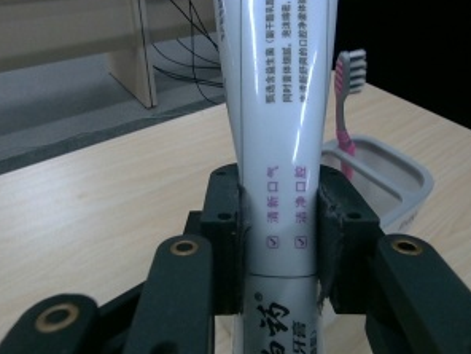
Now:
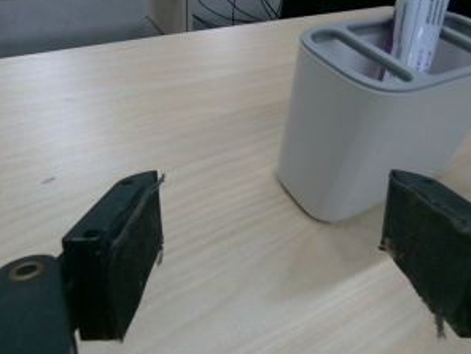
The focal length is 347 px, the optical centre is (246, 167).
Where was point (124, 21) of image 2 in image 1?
[87, 80]
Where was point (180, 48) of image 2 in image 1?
[123, 157]
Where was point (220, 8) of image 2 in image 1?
[180, 57]
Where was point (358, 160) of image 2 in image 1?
hidden
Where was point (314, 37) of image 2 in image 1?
hidden
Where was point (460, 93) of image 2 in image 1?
hidden
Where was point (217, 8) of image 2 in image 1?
[177, 58]
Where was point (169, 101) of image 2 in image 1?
[109, 228]
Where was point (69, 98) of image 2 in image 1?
[5, 241]
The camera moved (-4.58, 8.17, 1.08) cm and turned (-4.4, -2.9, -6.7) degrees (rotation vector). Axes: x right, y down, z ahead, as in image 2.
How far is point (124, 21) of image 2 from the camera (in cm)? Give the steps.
Match in image 1: (87, 80)
Lens distortion: small
Without the rotation = (87, 80) rotated by (4.4, 2.9, 6.7) degrees = (117, 36)
Disparity in y = 36 - 21 = 15 px
Pixels from centre = 36 - 167 = -131 px
Depth = (focal length * move down - pixels from centre * move ahead) / disparity = (347 * 8.17 - (-131) * 1.08) / 15 = (2834.99 - (-141.48)) / 15 = 2976.47 / 15 = 198.4 cm
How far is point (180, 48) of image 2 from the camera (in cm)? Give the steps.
Match in image 1: (123, 157)
Lens distortion: small
Without the rotation = (123, 157) rotated by (4.4, 2.9, 6.7) degrees = (145, 117)
Disparity in y = 117 - 48 = 69 px
Pixels from centre = 117 - 167 = -50 px
Depth = (focal length * move down - pixels from centre * move ahead) / disparity = (347 * 8.17 - (-50) * 1.08) / 69 = (2834.99 - (-54)) / 69 = 2888.99 / 69 = 41.9 cm
